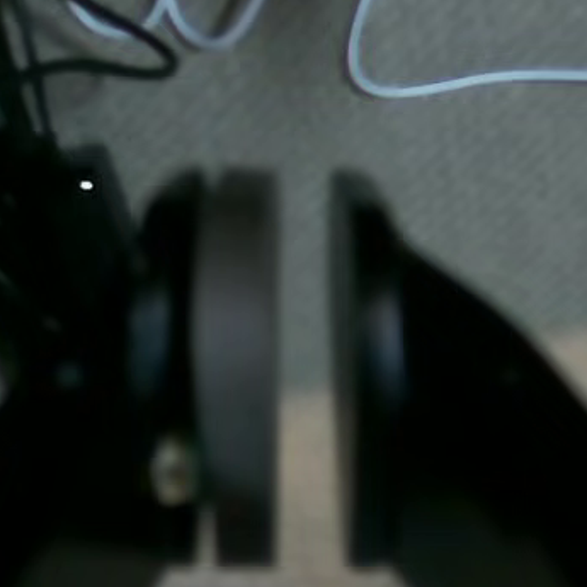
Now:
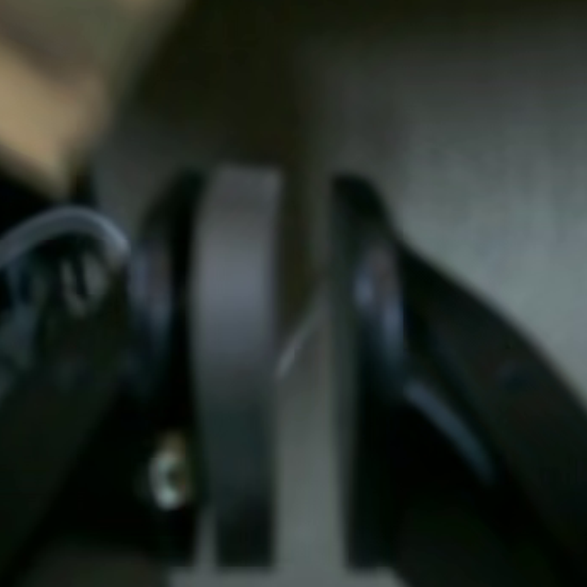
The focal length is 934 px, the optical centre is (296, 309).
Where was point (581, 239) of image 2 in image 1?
out of view
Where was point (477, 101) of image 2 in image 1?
out of view
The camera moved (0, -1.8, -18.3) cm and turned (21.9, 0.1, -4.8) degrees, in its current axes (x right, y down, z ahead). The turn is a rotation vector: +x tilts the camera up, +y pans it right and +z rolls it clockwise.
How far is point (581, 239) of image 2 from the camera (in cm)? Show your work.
Same point in image 1: out of view, so can't triangulate
Depth by eye: about 82.2 cm
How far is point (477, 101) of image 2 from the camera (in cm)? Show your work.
Same point in image 1: out of view, so can't triangulate
Depth by eye: about 80.7 cm
